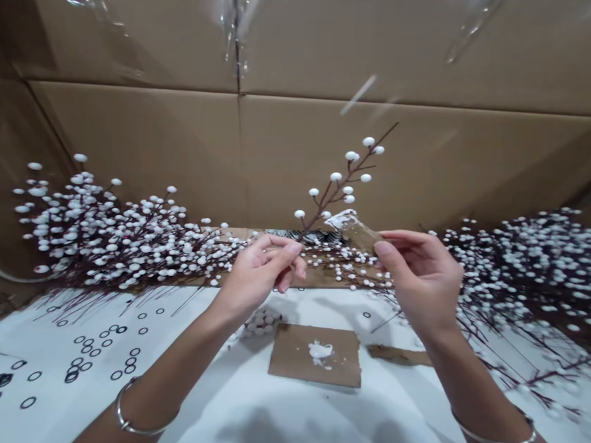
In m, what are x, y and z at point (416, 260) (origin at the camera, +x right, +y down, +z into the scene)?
(0.127, 0.055, 0.241)

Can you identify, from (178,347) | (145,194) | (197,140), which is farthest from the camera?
(145,194)

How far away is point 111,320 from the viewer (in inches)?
14.42

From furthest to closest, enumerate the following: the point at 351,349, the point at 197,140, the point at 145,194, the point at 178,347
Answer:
the point at 145,194 → the point at 197,140 → the point at 351,349 → the point at 178,347

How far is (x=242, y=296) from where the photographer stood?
19.0cm

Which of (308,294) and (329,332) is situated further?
(308,294)

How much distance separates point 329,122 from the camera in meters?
0.40

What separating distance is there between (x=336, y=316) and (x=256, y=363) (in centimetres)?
17.4

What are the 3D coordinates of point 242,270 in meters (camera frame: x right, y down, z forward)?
(-0.051, 0.062, 0.207)

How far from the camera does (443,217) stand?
0.58 m

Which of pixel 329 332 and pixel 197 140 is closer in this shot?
pixel 329 332

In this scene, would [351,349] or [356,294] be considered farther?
[356,294]

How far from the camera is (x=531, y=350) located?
392mm

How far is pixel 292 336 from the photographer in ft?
1.20

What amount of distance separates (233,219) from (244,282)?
14.56 inches

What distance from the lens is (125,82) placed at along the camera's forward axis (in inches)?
14.05

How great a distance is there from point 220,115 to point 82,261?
460mm

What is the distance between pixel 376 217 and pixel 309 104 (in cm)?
33.7

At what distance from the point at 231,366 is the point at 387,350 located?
0.25m

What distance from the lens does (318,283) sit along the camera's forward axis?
496 mm

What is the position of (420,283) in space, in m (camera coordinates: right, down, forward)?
(0.111, 0.074, 0.202)

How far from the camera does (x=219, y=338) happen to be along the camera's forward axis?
0.617 ft

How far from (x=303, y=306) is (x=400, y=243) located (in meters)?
0.29
